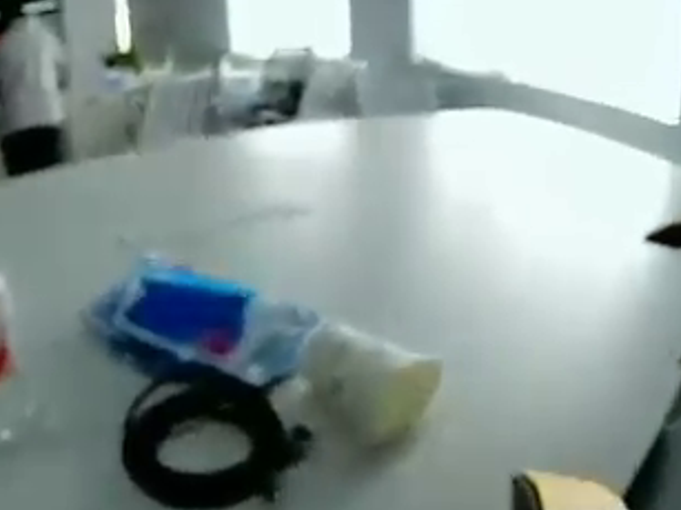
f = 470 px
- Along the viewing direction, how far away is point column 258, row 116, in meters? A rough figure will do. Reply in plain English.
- The depth of point column 258, row 116 is 2.80 meters.
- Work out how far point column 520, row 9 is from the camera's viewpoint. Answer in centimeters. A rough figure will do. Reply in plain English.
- From where the picture was taken, point column 520, row 9 is about 227 centimeters away.
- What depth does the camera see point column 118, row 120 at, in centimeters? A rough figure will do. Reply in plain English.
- The range from the camera to point column 118, row 120 is 284 centimeters.
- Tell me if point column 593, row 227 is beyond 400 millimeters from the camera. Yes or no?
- Yes.
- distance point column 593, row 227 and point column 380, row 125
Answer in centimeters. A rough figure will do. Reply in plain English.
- The vector from point column 593, row 227 to point column 380, row 125 has a length of 82 centimeters.
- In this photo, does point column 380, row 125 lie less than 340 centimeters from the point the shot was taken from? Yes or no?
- Yes.
